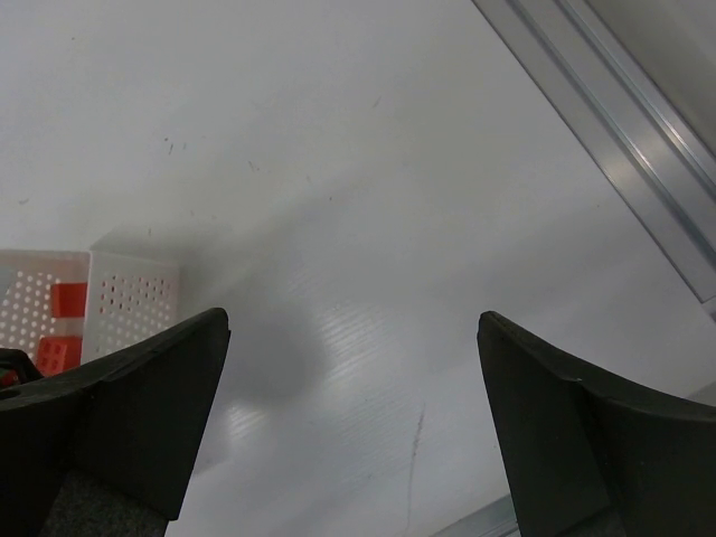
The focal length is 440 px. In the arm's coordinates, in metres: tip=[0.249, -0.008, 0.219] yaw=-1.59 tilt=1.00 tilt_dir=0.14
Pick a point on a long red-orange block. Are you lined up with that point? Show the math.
Long red-orange block: at (68, 295)
Spot straight below the gripper: (422, 316)
Offset right in the image ≈ -0.309 m
Offset up in the image ≈ 0.015 m
Image right, in the arm's axes = (cos(yaw), sin(yaw)) = (cos(-1.59), sin(-1.59)) = (-0.019, -1.000)
Image up, in the arm's axes = (-sin(yaw), cos(yaw)) = (1.000, -0.019)
Move = offset right × image right + offset up × image up = -0.309 × (-0.019, -1.000) + 0.015 × (1.000, -0.019) = (0.021, 0.309) m
Target = tip + move = (0.249, -0.008) + (0.021, 0.309) = (0.270, 0.301) m
Distance to move = √(0.021² + 0.309²) = 0.310 m
Lined up (within 0.02 m)? 0.310 ≥ 0.02, so no
